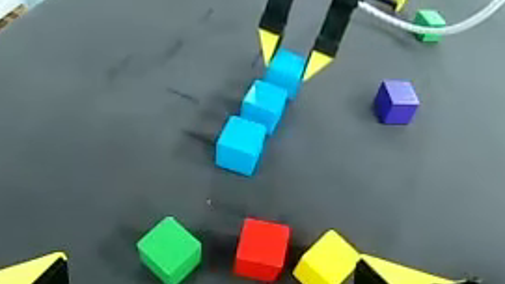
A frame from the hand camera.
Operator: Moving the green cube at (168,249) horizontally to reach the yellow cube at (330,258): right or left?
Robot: Right.
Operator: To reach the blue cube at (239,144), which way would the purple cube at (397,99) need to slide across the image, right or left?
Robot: Left.
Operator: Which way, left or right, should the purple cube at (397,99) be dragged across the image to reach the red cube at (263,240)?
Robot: Left.
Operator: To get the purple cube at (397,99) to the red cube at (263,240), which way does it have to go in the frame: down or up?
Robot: Down.
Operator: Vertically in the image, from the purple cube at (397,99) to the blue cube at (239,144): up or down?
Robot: Down.
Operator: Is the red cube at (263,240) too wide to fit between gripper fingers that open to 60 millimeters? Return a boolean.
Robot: False
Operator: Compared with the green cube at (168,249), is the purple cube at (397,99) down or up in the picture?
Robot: Up.
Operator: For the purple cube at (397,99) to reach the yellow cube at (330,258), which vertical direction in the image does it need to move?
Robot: Down.
